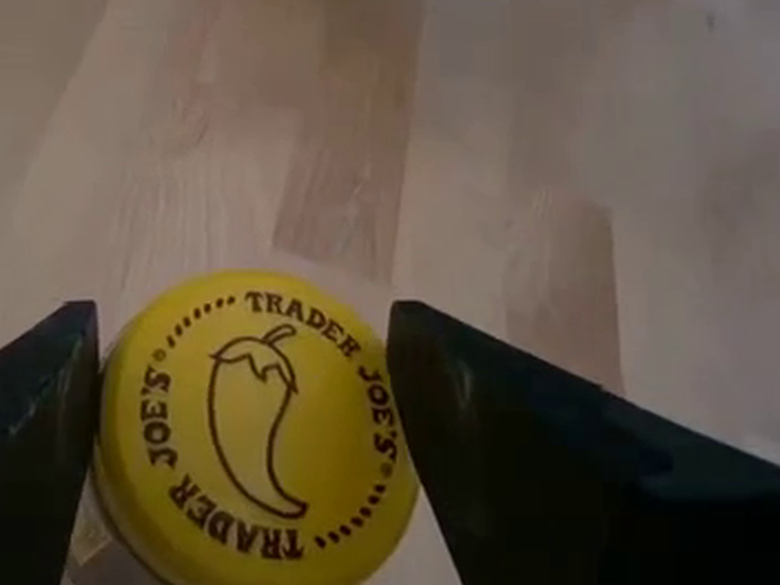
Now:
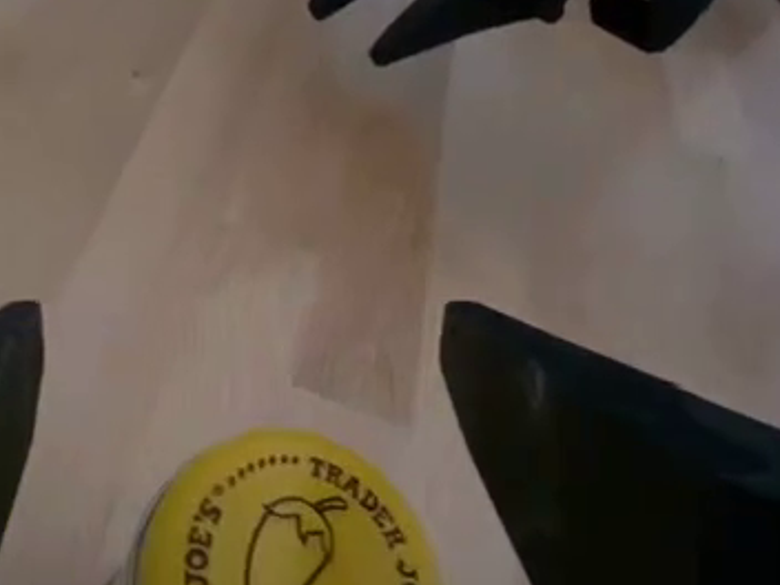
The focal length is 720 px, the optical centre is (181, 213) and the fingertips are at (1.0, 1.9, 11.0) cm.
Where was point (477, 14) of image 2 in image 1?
out of view
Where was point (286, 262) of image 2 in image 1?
[264, 122]
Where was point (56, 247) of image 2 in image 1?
[20, 120]
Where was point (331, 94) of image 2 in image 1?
out of view
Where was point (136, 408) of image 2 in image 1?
[110, 274]
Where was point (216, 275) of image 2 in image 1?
[190, 137]
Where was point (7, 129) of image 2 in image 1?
out of view
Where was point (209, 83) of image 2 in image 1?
out of view
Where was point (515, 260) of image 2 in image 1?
[498, 115]
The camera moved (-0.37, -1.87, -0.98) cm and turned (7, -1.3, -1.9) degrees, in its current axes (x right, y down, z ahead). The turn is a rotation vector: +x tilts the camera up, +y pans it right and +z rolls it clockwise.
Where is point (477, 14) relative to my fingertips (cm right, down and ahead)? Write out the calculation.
Same point in image 1: out of view, so can't triangulate
Estimated depth ≈ 29.2 cm
Right of the camera = (x − centre x) × depth / focal length = (477 − 181) × 29.2 / 720 = 12.0 cm
Down from the camera = (y − centre y) × depth / focal length = (14 − 213) × 29.2 / 720 = -8.1 cm
Offset = (right, down, depth) − fingertips = (12.0, -8.1, 29.2) − (1.0, 1.9, 11.0) = (11.0, -10.0, 18.2) cm
Is that point where the fingertips would close? no
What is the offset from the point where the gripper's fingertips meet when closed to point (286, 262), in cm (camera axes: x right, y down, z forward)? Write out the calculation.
Same point in image 1: (264, 122)
Lens distortion: small
With the camera's turn undone = (264, 122) rotated by (-7, 1.3, 1.9) degrees = (281, 213)
Parallax in y = 213 − 262 = -49 px
Pixels from centre = 213 − 213 = 0 px
Depth = (focal length × move down − pixels from centre × move ahead) / parallax = (720 × (-1.87) − 0 × (-0.98)) / (-49) = (-1346.4 − 0) / (-49) = -1346.4 / (-49) = 27.5 cm
Right of the camera = (x − centre x) × depth / focal length = (286 − 181) × 27.5 / 720 = 4.0 cm
Down from the camera = (y − centre y) × depth / focal length = (262 − 213) × 27.5 / 720 = 1.9 cm
Offset = (right, down, depth) − fingertips = (4.0, 1.9, 27.5) − (1.0, 1.9, 11.0) = (3.0, 0.0, 16.5) cm
Is that point where the fingertips would close? no
